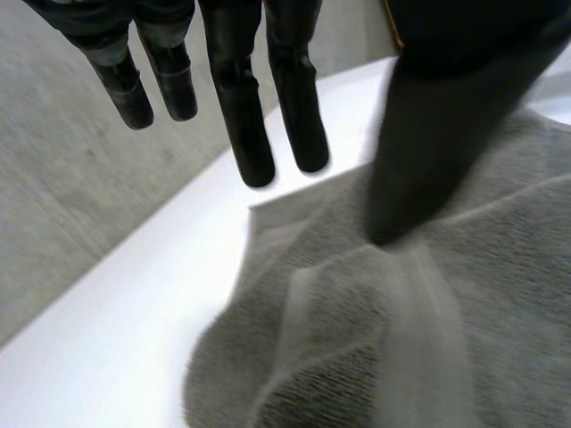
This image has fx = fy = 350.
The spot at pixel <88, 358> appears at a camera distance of 39 cm.
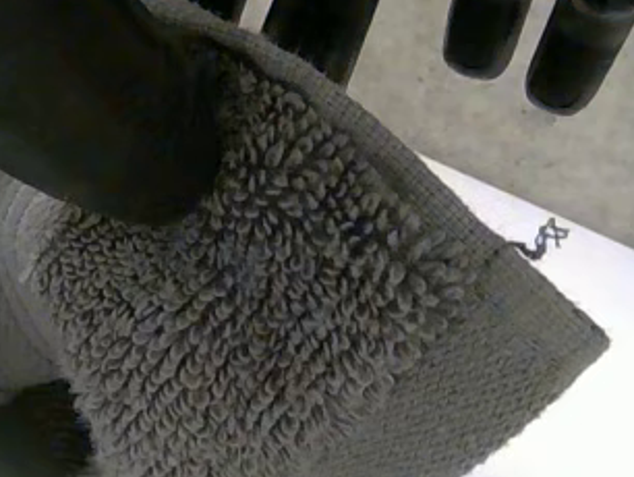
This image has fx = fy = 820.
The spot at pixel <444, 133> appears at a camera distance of 69 cm.
